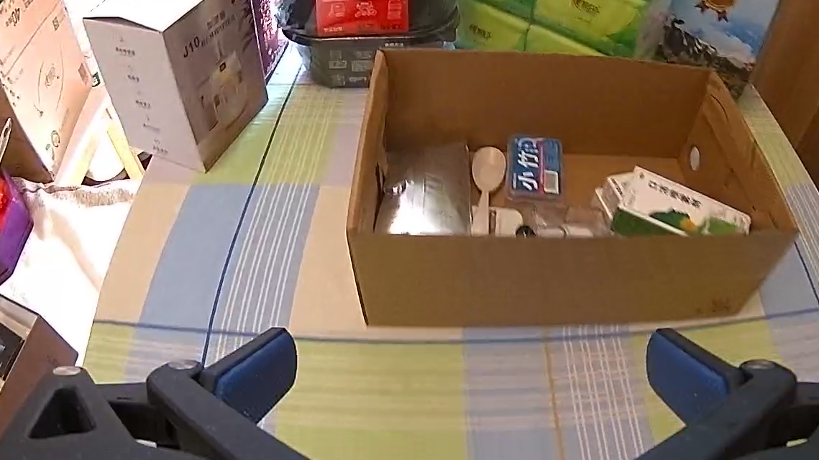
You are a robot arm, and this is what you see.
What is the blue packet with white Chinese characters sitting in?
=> It is sitting in the open brown cardboard box.
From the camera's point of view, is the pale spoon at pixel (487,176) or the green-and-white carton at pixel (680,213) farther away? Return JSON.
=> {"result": "pale spoon"}
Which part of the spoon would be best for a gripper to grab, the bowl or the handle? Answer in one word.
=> Handle
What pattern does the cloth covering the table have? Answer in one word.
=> Plaid
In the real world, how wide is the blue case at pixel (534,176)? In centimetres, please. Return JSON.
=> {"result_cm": 5.2}
